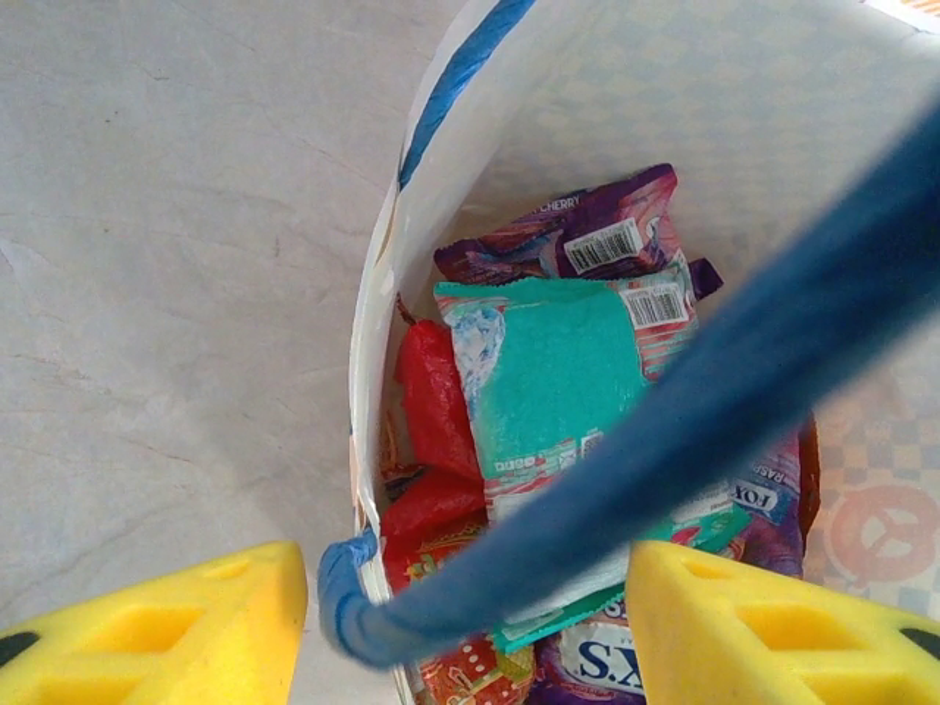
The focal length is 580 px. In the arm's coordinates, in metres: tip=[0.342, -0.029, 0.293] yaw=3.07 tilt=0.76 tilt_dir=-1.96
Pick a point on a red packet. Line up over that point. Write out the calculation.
Red packet: at (434, 397)
Spot straight below the gripper: (333, 526)
Gap right in the image ≈ 0.027 m
Gap up in the image ≈ 0.054 m
Image right, in the arm's axes = (cos(yaw), sin(yaw)) = (cos(3.07), sin(3.07)) = (-0.997, 0.072)
Image up, in the arm's axes = (-sin(yaw), cos(yaw)) = (-0.072, -0.997)
Move = gap right × image right + gap up × image up = 0.027 × (-0.997, 0.072) + 0.054 × (-0.072, -0.997) = (-0.031, -0.052) m
Target = tip + move = (0.342, -0.029) + (-0.031, -0.052) = (0.311, -0.081) m
Distance to move = √((-0.031)² + (-0.052)²) = 0.061 m
Already lined up (within 0.02 m)? 0.061 ≥ 0.02, so no
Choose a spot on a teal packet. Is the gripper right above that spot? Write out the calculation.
Teal packet: at (551, 382)
Spot straight below the gripper: (333, 526)
Gap right in the image ≈ 0.070 m
Gap up in the image ≈ 0.058 m
Image right, in the arm's axes = (cos(yaw), sin(yaw)) = (cos(3.07), sin(3.07)) = (-0.997, 0.072)
Image up, in the arm's axes = (-sin(yaw), cos(yaw)) = (-0.072, -0.997)
Move = gap right × image right + gap up × image up = 0.070 × (-0.997, 0.072) + 0.058 × (-0.072, -0.997) = (-0.074, -0.053) m
Target = tip + move = (0.342, -0.029) + (-0.074, -0.053) = (0.268, -0.082) m
Distance to move = √((-0.074)² + (-0.053)²) = 0.091 m
Lined up (within 0.02 m)? 0.091 ≥ 0.02, so no
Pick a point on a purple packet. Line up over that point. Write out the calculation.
Purple packet: at (573, 235)
Spot straight below the gripper: (333, 526)
Gap right in the image ≈ 0.100 m
Gap up in the image ≈ 0.142 m
Image right, in the arm's axes = (cos(yaw), sin(yaw)) = (cos(3.07), sin(3.07)) = (-0.997, 0.072)
Image up, in the arm's axes = (-sin(yaw), cos(yaw)) = (-0.072, -0.997)
Move = gap right × image right + gap up × image up = 0.100 × (-0.997, 0.072) + 0.142 × (-0.072, -0.997) = (-0.110, -0.134) m
Target = tip + move = (0.342, -0.029) + (-0.110, -0.134) = (0.232, -0.163) m
Distance to move = √((-0.110)² + (-0.134)²) = 0.173 m
Already lined up (within 0.02 m)? 0.173 ≥ 0.02, so no
